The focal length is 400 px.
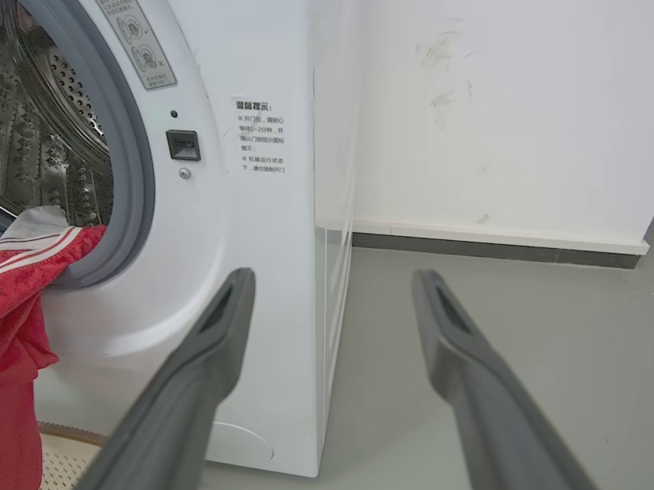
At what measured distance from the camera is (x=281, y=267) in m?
0.32

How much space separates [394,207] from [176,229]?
0.68 meters

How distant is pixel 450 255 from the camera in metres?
1.00

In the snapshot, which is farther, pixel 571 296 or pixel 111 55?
pixel 571 296

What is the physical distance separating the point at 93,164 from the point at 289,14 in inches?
26.17

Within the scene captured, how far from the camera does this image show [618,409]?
63.6 cm

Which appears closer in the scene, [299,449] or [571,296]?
[299,449]

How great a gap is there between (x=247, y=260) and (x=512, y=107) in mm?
691

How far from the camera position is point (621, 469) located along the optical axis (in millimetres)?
553

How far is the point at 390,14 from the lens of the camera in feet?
2.40

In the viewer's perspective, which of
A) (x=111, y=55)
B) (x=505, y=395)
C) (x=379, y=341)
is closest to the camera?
(x=505, y=395)

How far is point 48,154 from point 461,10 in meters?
0.77

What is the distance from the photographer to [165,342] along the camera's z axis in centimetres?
39.4

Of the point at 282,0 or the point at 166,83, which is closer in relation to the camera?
the point at 282,0

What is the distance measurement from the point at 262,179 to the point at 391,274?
70.3 cm

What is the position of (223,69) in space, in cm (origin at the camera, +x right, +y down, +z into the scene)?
(-6.3, -10.6, 24.3)

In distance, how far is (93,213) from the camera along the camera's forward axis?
0.68 meters

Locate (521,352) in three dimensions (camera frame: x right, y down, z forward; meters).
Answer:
(0.366, 0.202, 0.743)

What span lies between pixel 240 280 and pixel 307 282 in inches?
9.01

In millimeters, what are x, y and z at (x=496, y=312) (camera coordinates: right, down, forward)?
(354, 141, 830)

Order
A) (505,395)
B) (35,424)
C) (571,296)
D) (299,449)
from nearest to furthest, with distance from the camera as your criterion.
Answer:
(505,395)
(35,424)
(299,449)
(571,296)

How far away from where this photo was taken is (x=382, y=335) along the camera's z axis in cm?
78.5

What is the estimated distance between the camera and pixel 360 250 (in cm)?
103.0
